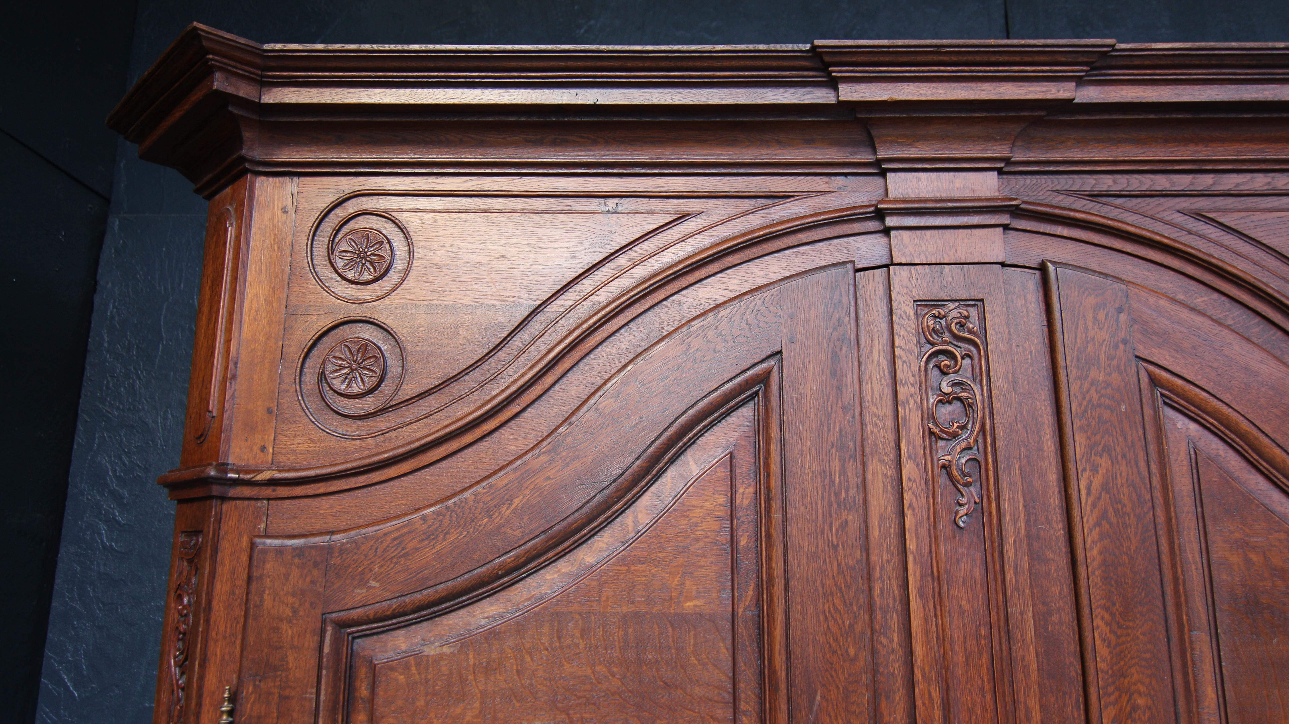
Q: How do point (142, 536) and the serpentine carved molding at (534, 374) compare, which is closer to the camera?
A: serpentine carved molding at (534, 374)
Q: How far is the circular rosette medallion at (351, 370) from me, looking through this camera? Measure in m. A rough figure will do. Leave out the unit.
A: 0.95
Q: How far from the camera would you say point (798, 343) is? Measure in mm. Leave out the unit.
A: 953
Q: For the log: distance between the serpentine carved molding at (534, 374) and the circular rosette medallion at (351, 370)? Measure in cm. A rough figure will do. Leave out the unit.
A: 20
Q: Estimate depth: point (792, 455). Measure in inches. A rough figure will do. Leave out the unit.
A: 37
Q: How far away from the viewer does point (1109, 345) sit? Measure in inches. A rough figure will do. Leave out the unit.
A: 37
